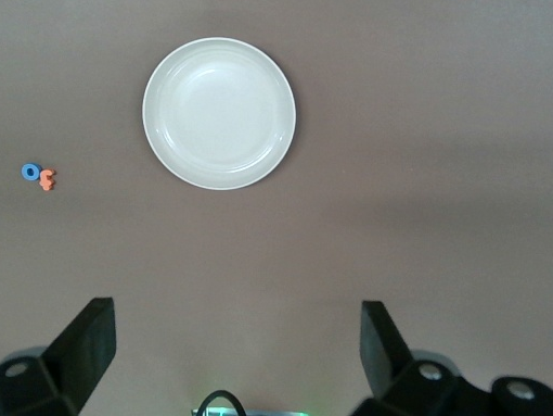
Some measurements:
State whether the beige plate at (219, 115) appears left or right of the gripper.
Confirmed: left.
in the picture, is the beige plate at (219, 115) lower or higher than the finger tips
In the picture, the beige plate at (219, 115) appears higher than the finger tips.
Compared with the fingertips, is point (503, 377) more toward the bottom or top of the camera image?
Point (503, 377) is closer to the bottom edge than the fingertips.
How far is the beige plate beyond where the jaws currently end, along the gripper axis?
Close to 41.2 cm.
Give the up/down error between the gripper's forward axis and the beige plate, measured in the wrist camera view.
The beige plate is 6.8 cm up.
